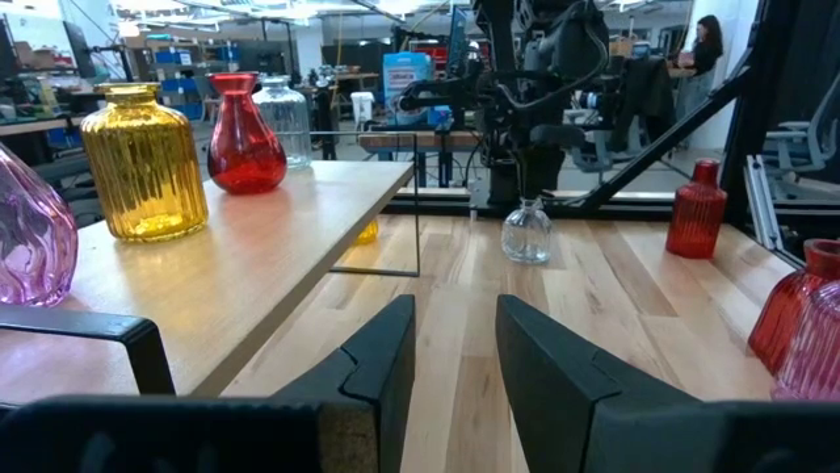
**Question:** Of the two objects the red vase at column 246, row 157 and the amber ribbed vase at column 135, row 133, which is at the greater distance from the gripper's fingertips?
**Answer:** The red vase

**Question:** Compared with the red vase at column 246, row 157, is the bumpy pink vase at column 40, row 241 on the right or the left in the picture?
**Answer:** Left

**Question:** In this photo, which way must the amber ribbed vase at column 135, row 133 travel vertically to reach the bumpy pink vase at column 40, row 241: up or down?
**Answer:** Down

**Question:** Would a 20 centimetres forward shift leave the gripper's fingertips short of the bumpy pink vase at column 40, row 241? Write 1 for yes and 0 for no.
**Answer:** 0

